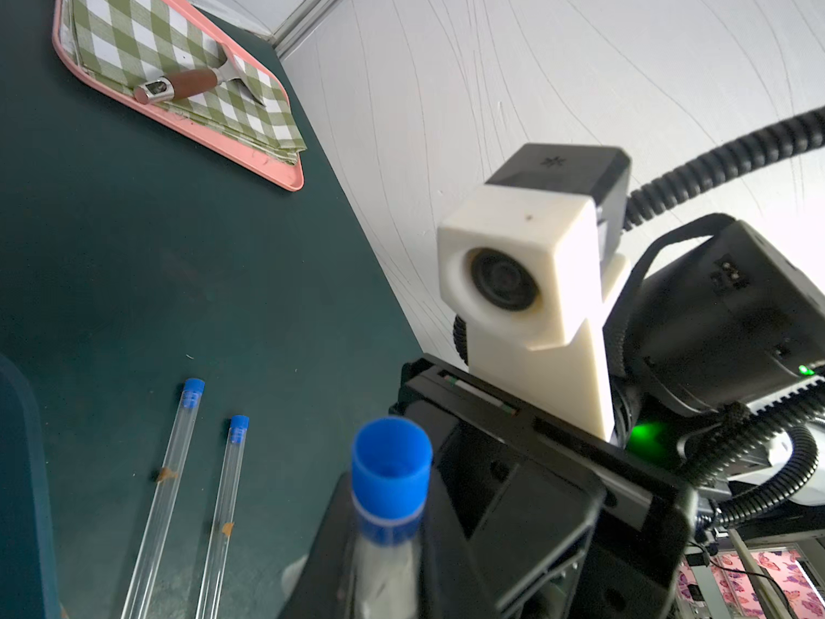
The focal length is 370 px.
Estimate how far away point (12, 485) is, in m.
0.176
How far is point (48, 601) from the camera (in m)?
0.161
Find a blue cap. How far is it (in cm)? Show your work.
Location: (401, 492)
Edges: (351, 469), (430, 469)
Size in the image = 430 − 351 = 79 px
Physical size ≈ 1.4 cm
Distance from the camera = focal length × physical size / size in the image = 370 × 1.4 / 79 = 6.6 cm
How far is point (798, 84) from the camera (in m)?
0.473
